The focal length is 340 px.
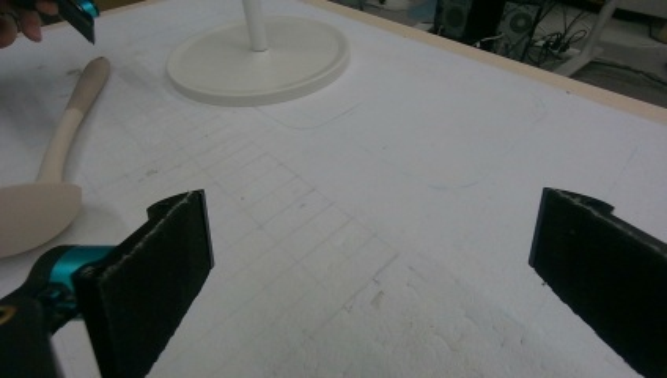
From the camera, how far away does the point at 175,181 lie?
0.26 m

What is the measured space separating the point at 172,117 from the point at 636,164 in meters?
0.39

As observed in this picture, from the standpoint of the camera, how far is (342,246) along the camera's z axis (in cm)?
21.2

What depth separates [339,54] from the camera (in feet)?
1.24

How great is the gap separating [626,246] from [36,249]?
11.49 inches

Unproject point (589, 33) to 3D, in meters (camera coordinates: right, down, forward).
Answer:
(1.334, -0.806, 1.770)

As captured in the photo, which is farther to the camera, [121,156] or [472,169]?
[121,156]

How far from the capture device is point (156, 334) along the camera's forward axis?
0.07m

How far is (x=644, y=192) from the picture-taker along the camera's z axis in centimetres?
23.4

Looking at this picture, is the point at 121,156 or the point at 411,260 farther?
the point at 121,156

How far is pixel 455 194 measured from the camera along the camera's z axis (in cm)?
23.9

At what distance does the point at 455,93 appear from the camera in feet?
1.10

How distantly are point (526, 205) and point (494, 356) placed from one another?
0.359ft

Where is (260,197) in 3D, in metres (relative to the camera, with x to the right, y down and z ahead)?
(-0.052, 0.007, 0.245)

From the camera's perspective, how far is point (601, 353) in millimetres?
164

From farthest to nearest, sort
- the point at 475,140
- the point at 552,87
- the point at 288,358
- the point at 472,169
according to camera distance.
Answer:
the point at 552,87, the point at 475,140, the point at 472,169, the point at 288,358

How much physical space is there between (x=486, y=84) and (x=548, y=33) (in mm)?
2055
